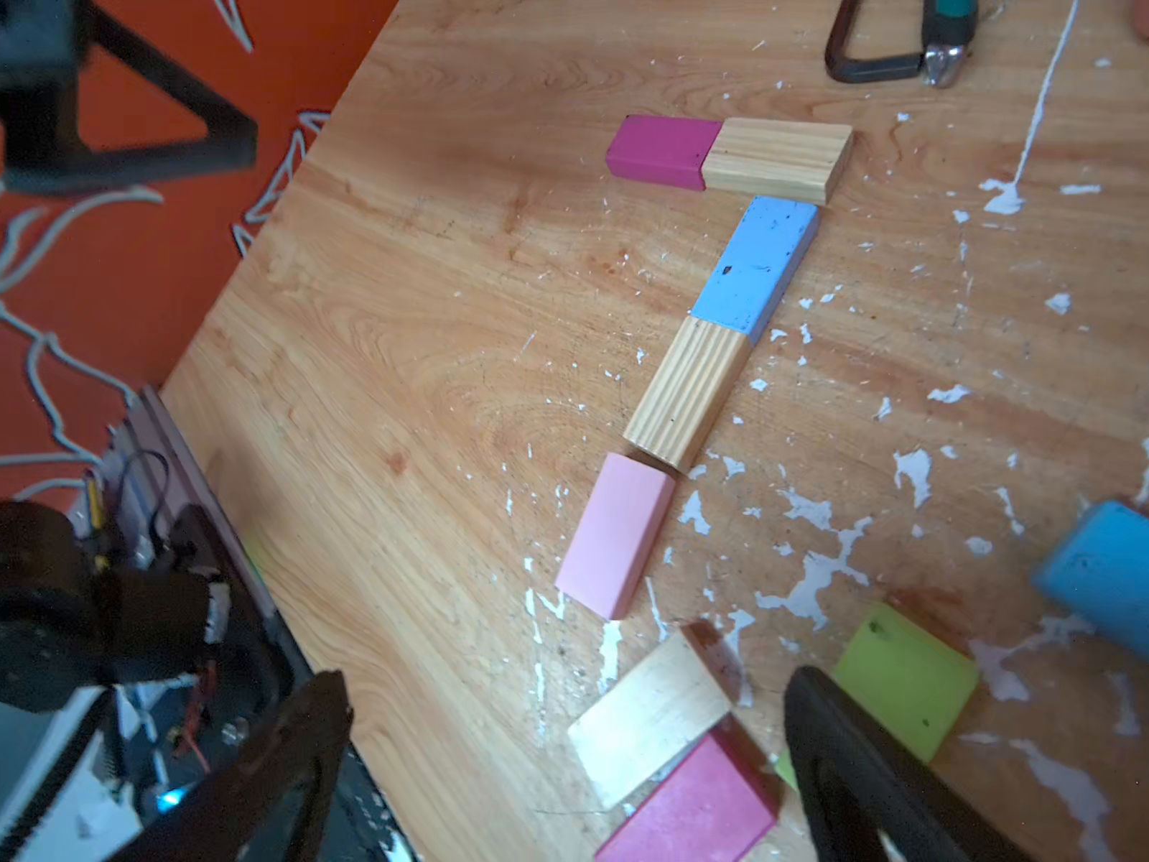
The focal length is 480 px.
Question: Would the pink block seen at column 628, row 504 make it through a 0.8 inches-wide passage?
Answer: No.

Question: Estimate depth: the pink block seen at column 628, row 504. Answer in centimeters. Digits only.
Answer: 20.4

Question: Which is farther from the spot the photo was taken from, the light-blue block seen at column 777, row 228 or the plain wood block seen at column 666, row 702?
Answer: light-blue block

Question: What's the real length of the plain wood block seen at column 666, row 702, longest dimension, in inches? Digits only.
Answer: 2.3

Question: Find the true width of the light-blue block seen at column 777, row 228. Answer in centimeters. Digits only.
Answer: 3.1

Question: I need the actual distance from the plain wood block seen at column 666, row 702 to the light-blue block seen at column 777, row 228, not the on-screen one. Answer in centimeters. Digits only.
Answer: 18.6

